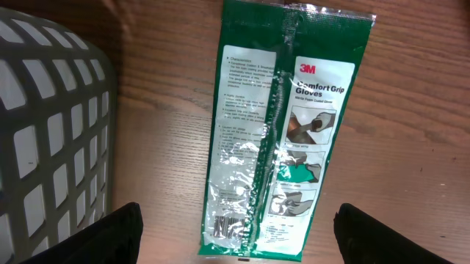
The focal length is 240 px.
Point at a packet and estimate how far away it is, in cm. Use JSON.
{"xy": [292, 45], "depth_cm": 22.5}
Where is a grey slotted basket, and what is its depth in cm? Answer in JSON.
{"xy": [57, 76], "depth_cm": 13.5}
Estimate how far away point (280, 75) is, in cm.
23.2
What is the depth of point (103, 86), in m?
0.198
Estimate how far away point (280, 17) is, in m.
0.220
